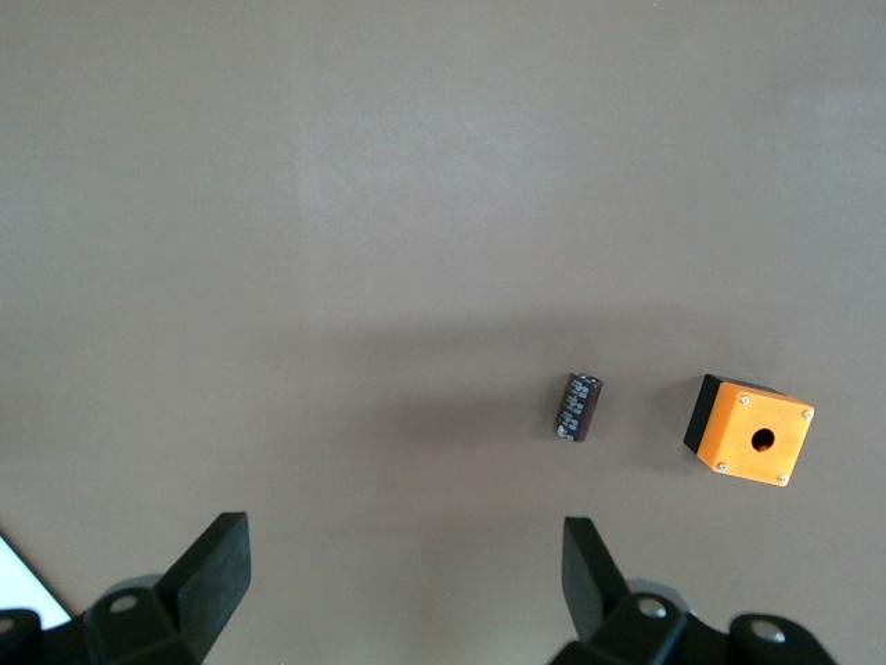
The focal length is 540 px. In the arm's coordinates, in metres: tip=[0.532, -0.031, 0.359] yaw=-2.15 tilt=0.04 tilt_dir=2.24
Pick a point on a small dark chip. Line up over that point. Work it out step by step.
Small dark chip: at (583, 388)
Going straight down, the gripper lands at: (436, 338)
Error right in the picture ≈ 0.137 m
Error up in the picture ≈ -0.045 m
Picture right, in the arm's axes = (cos(yaw), sin(yaw)) = (cos(-2.15), sin(-2.15)) = (-0.547, -0.837)
Picture up, in the arm's axes = (-sin(yaw), cos(yaw)) = (0.837, -0.547)
Move = error right · picture right + error up · picture up = 0.137 · (-0.547, -0.837) + (-0.045) · (0.837, -0.547) = (-0.113, -0.090) m
Target = tip + move = (0.532, -0.031) + (-0.113, -0.090) = (0.419, -0.121) m
Distance to move = √((-0.113)² + (-0.090)²) = 0.144 m
Lined up before moving (within 0.02 m)? 0.144 ≥ 0.02, so no
